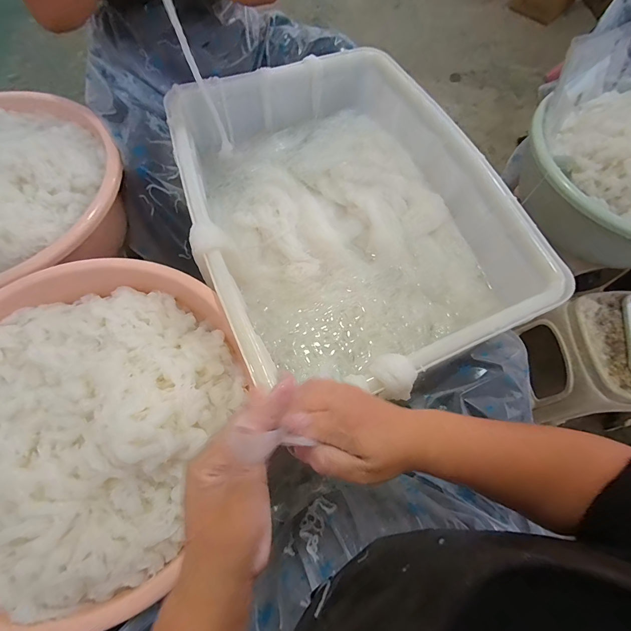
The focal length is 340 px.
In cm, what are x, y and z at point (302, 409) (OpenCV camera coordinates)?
(-1.1, 8.1, 29.0)

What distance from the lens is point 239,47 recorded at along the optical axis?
0.722 meters

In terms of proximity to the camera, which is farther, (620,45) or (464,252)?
(620,45)

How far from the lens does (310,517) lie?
0.476 metres

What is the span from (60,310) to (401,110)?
29.92 inches

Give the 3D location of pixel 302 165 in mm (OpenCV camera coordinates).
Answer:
(-29, -332, 748)

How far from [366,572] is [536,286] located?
49.5 cm

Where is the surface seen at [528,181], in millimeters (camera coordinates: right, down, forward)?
(479, -302, 761)

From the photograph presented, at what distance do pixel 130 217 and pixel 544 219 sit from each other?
92.1cm

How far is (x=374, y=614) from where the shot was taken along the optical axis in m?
0.218

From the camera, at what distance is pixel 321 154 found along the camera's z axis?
2.492 feet

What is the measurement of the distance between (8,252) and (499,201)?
2.580ft

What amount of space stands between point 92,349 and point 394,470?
435 millimetres

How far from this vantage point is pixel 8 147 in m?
0.539

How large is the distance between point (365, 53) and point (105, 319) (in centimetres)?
70.7

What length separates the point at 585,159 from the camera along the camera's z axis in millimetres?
675

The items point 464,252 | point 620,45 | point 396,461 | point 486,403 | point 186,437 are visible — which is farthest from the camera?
point 620,45

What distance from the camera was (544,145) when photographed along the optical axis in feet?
2.230

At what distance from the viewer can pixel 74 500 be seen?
38.5cm

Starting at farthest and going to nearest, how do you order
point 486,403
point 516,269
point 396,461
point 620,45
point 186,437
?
point 620,45, point 516,269, point 486,403, point 186,437, point 396,461

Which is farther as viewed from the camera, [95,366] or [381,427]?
[95,366]

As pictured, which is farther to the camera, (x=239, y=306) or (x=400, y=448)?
(x=239, y=306)

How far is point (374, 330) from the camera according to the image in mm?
591
